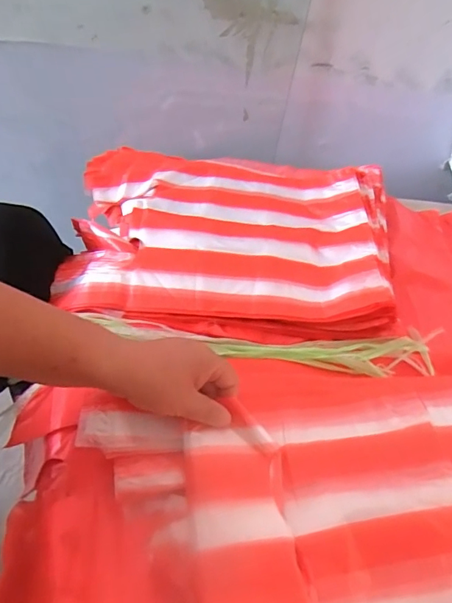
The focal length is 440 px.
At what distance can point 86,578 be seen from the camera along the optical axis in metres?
0.386

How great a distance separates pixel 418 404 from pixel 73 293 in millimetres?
413

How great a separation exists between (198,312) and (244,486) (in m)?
0.209

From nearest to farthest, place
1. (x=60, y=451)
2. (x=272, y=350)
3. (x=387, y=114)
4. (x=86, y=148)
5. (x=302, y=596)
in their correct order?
(x=302, y=596), (x=60, y=451), (x=272, y=350), (x=387, y=114), (x=86, y=148)

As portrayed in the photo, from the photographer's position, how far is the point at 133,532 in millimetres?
411

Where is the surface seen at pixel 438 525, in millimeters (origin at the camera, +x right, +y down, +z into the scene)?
(176, 183, 397)

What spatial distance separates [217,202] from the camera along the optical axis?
2.217 feet

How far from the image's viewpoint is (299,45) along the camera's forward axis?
2.257ft

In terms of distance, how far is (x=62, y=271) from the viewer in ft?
1.975

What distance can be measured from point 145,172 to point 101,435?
44.0cm

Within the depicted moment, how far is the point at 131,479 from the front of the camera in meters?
0.421

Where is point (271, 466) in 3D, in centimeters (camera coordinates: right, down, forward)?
(4.1, 14.8, 42.8)

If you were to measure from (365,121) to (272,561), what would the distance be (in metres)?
0.751

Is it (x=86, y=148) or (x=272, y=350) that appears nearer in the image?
(x=272, y=350)

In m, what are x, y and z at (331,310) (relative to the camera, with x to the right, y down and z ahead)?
(0.129, 0.009, 0.551)

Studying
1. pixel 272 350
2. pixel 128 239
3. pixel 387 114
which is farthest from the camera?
pixel 387 114

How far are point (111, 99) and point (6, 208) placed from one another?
352mm

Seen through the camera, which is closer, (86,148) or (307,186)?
(307,186)

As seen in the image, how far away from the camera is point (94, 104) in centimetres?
83.1

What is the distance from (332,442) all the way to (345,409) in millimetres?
39

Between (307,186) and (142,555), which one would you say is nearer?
(142,555)

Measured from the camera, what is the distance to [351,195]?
0.676 metres

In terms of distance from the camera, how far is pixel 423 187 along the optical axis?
928 mm
